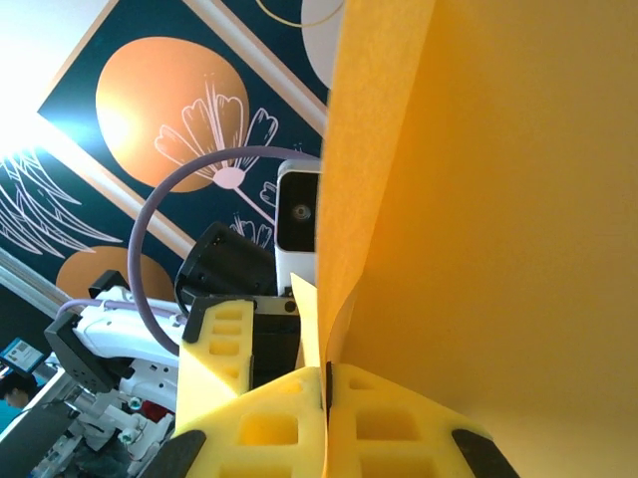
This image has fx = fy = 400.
Let me know how far beyond the point at (77, 378) the point at (183, 137) sits along the viewing direction.
285 millimetres
Work out how far the point at (251, 258) is from the camera's viewpoint.
277 millimetres
What is the distance between the camera and the point at (248, 321)?
159 millimetres
Please report the distance between the lens and the point at (286, 125).
733 millimetres
